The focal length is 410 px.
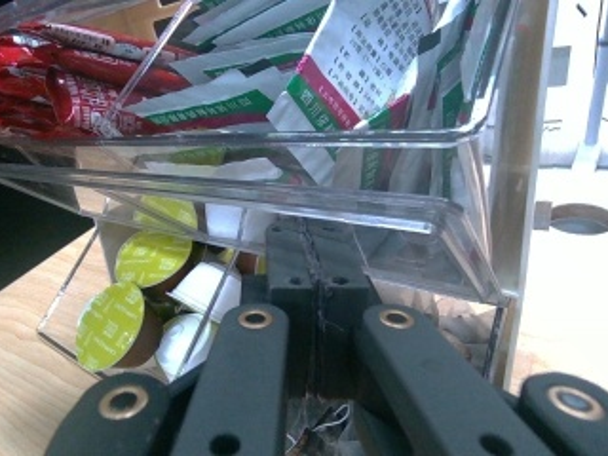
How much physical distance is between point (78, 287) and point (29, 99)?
1.069ft

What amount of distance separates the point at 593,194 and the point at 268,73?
1.260 ft

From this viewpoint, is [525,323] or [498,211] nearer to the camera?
[498,211]

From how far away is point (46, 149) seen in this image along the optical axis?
0.566 feet

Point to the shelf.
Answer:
(244, 194)

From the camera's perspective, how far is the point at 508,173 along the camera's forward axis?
5.29 inches

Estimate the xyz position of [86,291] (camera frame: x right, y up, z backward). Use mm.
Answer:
(-238, -70, -430)

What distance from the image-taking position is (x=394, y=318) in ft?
0.246

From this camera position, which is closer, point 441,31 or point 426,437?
point 426,437

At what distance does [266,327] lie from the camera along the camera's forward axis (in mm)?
69

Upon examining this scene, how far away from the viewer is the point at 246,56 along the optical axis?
16.1 cm

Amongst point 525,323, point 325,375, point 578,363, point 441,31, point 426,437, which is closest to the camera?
point 426,437

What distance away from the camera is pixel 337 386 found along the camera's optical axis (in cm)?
8.4

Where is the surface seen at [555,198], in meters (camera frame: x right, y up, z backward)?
(0.231, 0.027, -0.404)

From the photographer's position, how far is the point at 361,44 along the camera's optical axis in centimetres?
13.3

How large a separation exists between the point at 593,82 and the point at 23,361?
1892 mm

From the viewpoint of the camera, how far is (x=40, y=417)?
0.970ft
